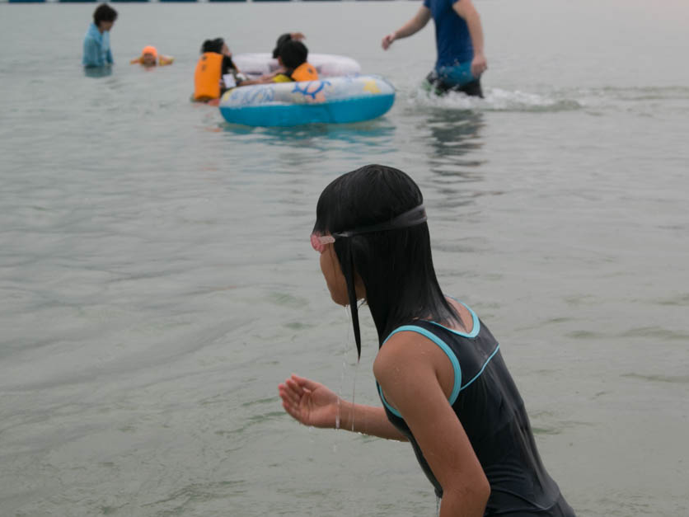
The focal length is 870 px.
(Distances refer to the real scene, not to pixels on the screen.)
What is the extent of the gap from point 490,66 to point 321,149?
38.8 ft

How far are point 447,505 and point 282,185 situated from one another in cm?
615

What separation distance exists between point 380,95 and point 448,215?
205 inches

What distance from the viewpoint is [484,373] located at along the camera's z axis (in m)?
1.94

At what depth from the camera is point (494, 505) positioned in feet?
6.42

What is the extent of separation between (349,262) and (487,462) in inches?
21.5

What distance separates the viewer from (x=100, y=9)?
18367 mm

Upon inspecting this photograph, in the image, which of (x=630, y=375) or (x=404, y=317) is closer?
(x=404, y=317)

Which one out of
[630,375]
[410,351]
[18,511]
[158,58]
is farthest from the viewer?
[158,58]

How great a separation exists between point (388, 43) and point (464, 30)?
1006 millimetres

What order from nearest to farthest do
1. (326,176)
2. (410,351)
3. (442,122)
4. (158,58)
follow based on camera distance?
1. (410,351)
2. (326,176)
3. (442,122)
4. (158,58)

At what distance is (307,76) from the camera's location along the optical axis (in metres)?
12.3

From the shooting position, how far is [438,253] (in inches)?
220

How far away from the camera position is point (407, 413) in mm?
1827

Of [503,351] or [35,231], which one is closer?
[503,351]

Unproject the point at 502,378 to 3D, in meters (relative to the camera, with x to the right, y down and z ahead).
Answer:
(0.36, 0.28, 2.02)

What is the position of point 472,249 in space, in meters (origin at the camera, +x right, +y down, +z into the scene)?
(0.83, -0.06, 5.66)

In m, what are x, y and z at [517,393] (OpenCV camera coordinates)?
(0.41, 0.32, 2.06)

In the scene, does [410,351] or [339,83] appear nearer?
[410,351]

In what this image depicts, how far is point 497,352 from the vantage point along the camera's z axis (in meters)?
2.04

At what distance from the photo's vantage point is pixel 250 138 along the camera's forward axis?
10612 mm

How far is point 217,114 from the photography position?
42.3ft

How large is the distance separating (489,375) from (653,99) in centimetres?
1257
